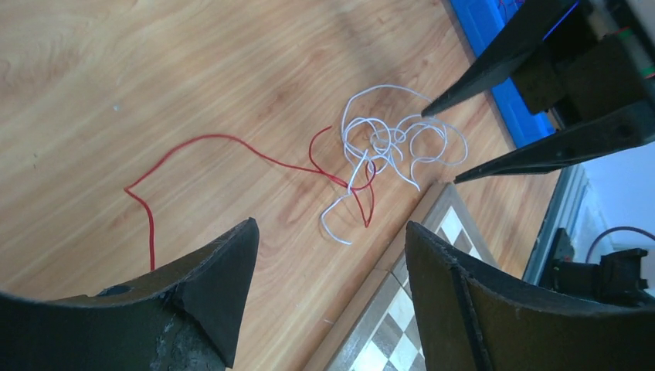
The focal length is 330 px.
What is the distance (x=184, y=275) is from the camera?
0.276 feet

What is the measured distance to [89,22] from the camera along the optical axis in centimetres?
21.3

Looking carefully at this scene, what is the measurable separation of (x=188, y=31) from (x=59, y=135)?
11.5 cm

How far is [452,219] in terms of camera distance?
1.274 ft

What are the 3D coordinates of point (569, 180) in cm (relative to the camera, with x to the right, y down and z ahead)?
(49.2, -1.7, 69.0)

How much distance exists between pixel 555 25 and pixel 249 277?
24.1 cm

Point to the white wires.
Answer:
[389, 143]

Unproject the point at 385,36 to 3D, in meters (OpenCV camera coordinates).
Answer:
(0.060, -0.176, 0.385)

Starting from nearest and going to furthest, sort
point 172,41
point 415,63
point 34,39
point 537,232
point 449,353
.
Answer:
point 449,353 < point 34,39 < point 172,41 < point 415,63 < point 537,232

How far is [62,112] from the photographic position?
20.1cm

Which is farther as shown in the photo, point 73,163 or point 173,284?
point 73,163

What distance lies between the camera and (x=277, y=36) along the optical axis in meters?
0.298

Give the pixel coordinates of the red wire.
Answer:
(230, 137)

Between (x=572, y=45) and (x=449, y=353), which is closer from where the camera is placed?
(x=449, y=353)

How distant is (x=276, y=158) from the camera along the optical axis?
28.7 centimetres

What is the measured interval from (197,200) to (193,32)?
129mm

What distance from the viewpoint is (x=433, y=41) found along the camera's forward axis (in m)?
0.444

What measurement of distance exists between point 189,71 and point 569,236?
729mm

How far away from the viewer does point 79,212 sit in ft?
0.660
